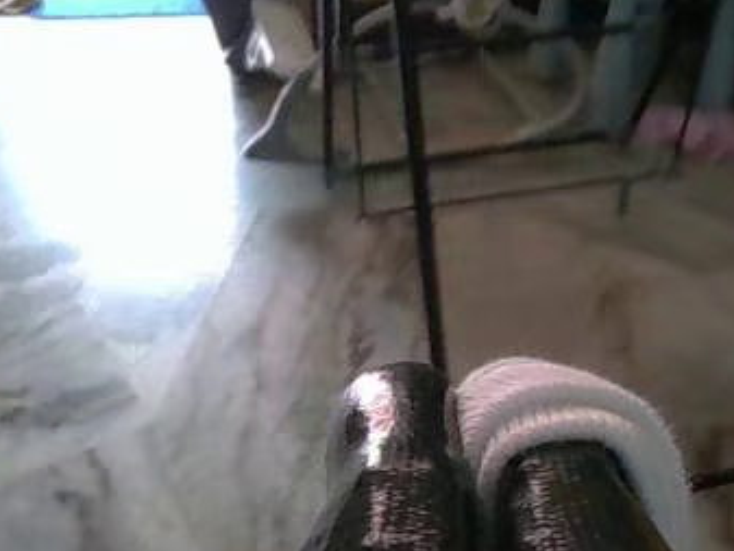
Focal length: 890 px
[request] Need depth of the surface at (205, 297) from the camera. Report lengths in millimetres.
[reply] 1315
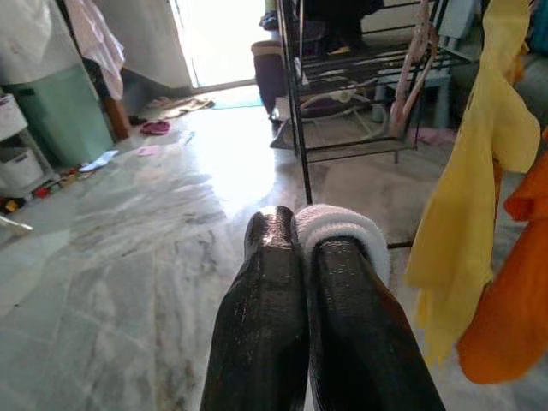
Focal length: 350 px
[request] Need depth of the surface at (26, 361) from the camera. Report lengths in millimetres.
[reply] 1000
